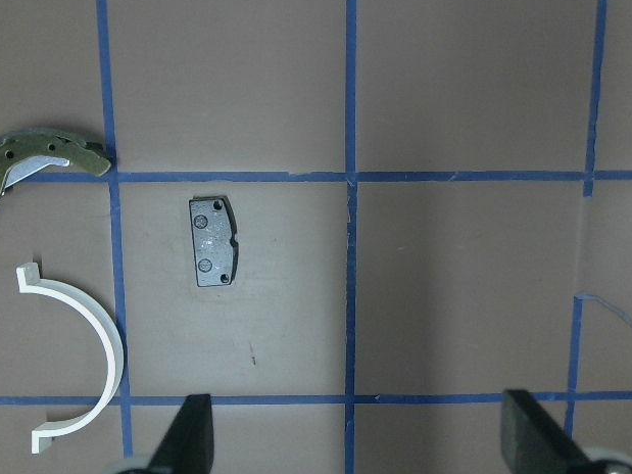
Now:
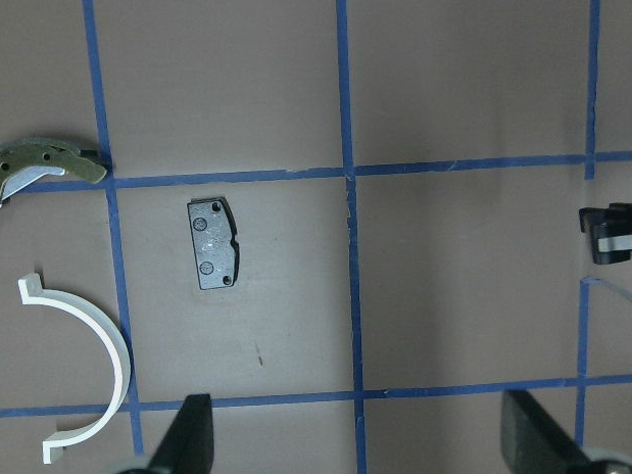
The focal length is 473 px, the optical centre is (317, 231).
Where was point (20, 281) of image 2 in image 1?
[19, 269]
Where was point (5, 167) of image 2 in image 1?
[10, 155]
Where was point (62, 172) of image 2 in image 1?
[67, 163]
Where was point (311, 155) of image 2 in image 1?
[315, 159]
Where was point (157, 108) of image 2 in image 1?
[164, 105]
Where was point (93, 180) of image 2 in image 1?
[97, 172]
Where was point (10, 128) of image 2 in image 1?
[17, 117]
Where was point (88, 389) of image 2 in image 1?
[80, 380]
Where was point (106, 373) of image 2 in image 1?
[99, 365]
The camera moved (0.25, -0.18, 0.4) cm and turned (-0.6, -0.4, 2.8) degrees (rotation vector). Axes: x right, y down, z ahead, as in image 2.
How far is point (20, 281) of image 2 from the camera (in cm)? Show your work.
In image 1: (19, 269)
Lens distortion: small
With the camera's turn undone = (19, 269) rotated by (0.6, 0.4, -2.8) degrees = (26, 278)
Disparity in x = 26 - 20 = 6 px, too small to triangulate
Depth ≈ 46.3 cm
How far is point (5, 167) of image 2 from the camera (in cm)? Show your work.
In image 1: (10, 155)
Lens distortion: small
With the camera's turn undone = (10, 155) rotated by (0.6, 0.4, -2.8) degrees = (11, 165)
Disparity in x = 11 - 5 = 6 px, too small to triangulate
Depth ≈ 45.2 cm
